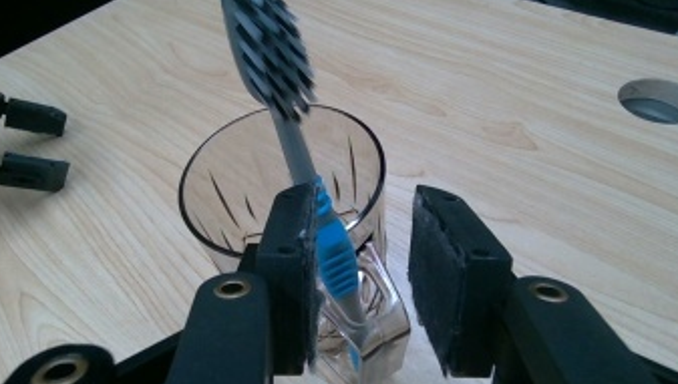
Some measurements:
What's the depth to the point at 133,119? 363 mm
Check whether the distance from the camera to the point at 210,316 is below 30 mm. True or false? false
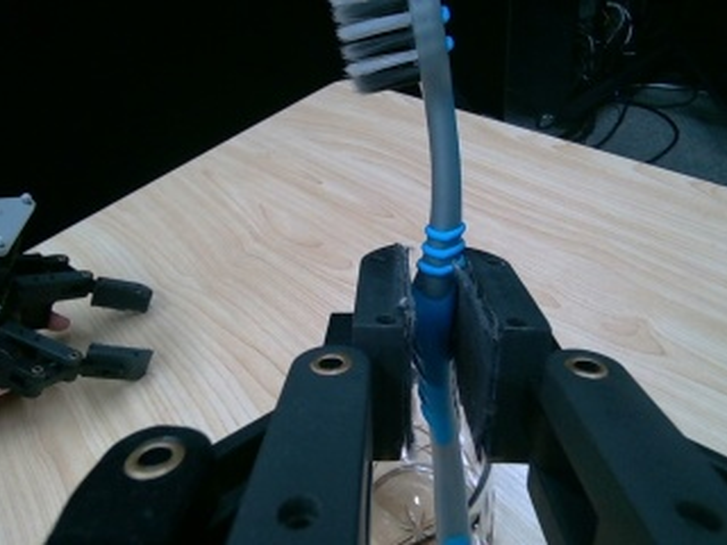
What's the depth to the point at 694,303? 297 mm
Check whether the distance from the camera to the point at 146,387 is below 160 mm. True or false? false
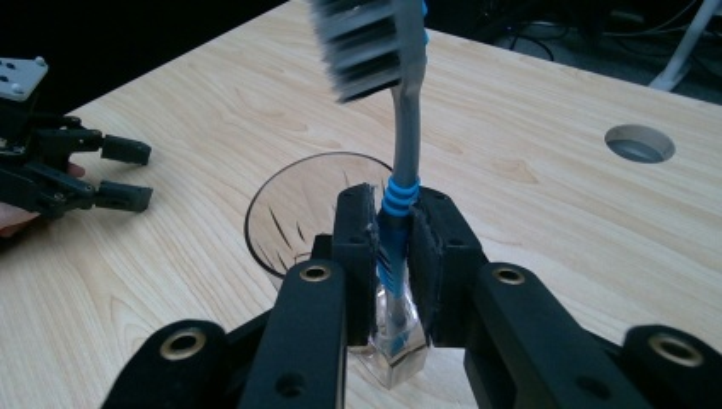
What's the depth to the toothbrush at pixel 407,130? 85 mm
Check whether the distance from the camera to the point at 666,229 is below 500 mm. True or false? true
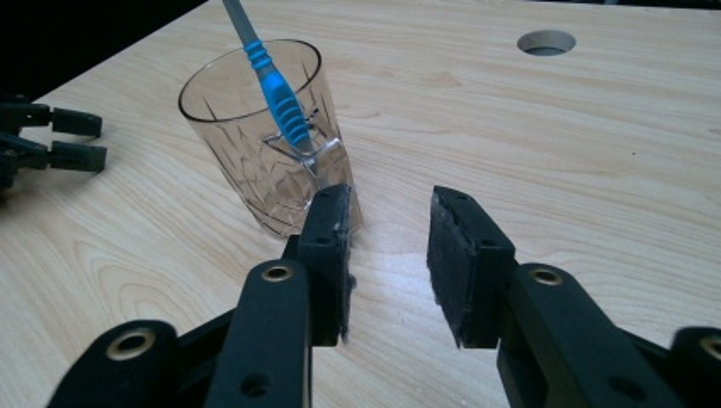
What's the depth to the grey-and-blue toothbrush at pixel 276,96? 153 mm
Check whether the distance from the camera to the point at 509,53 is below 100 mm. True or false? false
